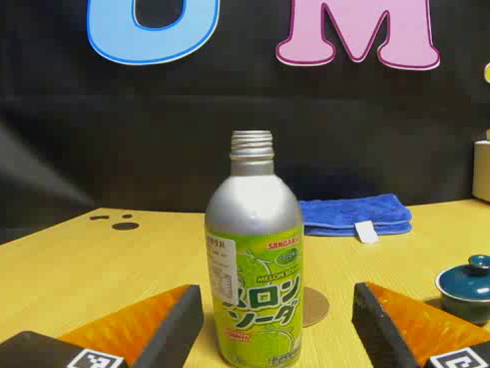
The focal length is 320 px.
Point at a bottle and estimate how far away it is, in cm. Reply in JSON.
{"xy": [254, 224], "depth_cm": 17.4}
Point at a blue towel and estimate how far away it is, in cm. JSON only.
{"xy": [330, 217], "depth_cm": 54.1}
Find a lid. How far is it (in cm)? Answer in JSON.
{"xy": [472, 282], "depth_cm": 22.0}
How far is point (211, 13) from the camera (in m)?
0.553
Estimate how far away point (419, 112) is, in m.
0.622
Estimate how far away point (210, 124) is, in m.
0.593
